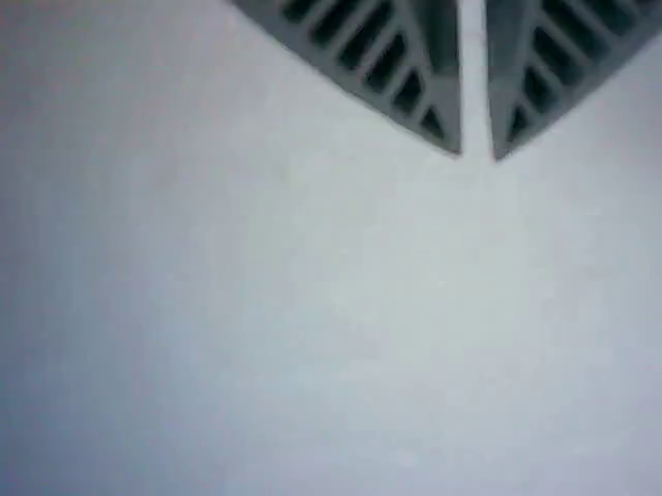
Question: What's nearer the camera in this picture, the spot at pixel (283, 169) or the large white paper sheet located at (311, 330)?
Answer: the large white paper sheet located at (311, 330)

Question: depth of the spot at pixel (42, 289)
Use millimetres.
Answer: 187 millimetres

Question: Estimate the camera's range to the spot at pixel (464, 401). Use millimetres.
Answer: 177 millimetres

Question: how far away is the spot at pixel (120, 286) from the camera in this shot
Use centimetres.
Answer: 19.0 centimetres

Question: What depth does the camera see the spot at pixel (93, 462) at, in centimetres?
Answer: 16.0 centimetres

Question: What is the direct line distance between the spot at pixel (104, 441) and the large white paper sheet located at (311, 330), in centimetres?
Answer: 8.2 centimetres

